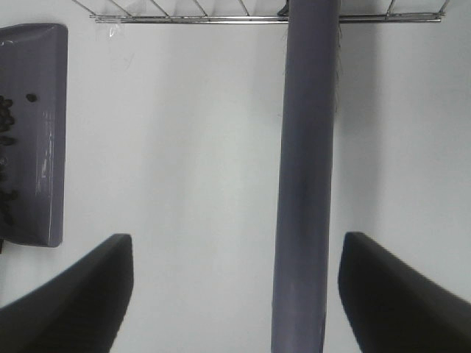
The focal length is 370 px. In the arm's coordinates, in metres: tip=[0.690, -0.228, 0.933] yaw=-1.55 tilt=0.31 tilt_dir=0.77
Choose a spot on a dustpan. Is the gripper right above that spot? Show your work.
Dustpan: at (37, 109)
Going straight down, the gripper lands at: (280, 168)
Offset right in the image ≈ -0.247 m
Offset up in the image ≈ 0.048 m
Image right, in the arm's axes = (cos(yaw), sin(yaw)) = (cos(-1.55), sin(-1.55)) = (0.021, -1.000)
Image up, in the arm's axes = (-sin(yaw), cos(yaw)) = (1.000, 0.021)
Move = offset right * image right + offset up * image up = -0.247 * (0.021, -1.000) + 0.048 * (1.000, 0.021) = (0.043, 0.248) m
New position = tip + move = (0.690, -0.228) + (0.043, 0.248) = (0.733, 0.020) m
Length of the move = sqrt(0.043^2 + 0.248^2) = 0.252 m
Lined up (within 0.02 m)? 0.252 >= 0.02, so no
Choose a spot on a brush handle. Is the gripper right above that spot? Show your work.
Brush handle: at (306, 184)
Going straight down, the gripper lands at: (280, 168)
Offset right in the image ≈ 0.022 m
Offset up in the image ≈ 0.012 m (measured parallel to the ground, though from here the point appears below the landing spot)
Image right, in the arm's axes = (cos(yaw), sin(yaw)) = (cos(-1.55), sin(-1.55)) = (0.021, -1.000)
Image up, in the arm's axes = (-sin(yaw), cos(yaw)) = (1.000, 0.021)
Move = offset right * image right + offset up * image up = 0.022 * (0.021, -1.000) + 0.012 * (1.000, 0.021) = (0.012, -0.022) m
New position = tip + move = (0.690, -0.228) + (0.012, -0.022) = (0.702, -0.250) m
Length of the move = sqrt(0.012^2 + (-0.022)^2) = 0.025 m
Lined up (within 0.02 m)? 0.025 >= 0.02, so no
